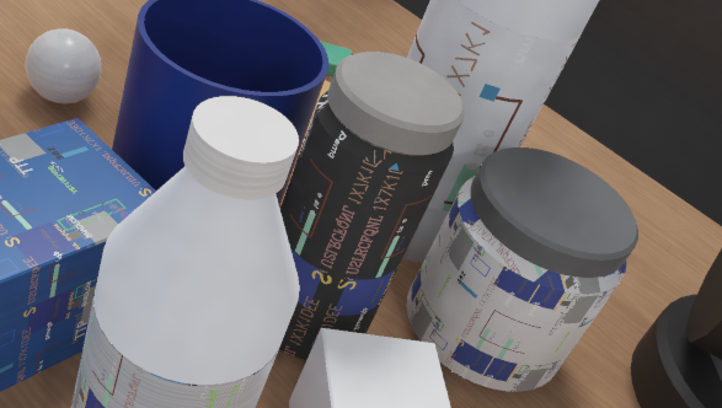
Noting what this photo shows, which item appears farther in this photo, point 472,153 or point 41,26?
point 41,26

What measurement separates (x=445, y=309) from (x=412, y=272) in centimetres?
7.1

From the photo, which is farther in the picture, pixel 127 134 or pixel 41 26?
pixel 41 26

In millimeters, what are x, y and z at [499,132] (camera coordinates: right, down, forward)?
(70, -37, 474)

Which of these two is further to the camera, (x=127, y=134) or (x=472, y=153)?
(x=472, y=153)

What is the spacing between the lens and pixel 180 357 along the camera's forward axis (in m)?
0.26

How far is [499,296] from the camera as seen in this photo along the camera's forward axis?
1.402ft

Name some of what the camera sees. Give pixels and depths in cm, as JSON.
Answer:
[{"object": "jar", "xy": [363, 188], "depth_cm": 37.1}, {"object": "bottle", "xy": [185, 322], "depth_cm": 25.8}, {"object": "ball", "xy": [63, 65], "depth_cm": 50.3}]

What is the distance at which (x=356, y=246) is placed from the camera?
389 mm

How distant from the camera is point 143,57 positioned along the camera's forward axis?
0.40m

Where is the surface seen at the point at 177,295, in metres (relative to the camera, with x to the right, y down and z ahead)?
(-0.052, 0.026, 0.256)

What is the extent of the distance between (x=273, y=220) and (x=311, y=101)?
16.4 centimetres

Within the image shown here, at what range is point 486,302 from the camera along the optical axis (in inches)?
17.03

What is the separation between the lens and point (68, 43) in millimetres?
507

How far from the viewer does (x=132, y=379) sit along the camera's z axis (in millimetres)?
273

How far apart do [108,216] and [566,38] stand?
0.23 meters

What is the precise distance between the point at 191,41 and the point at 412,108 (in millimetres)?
152

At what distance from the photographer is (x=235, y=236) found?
255mm
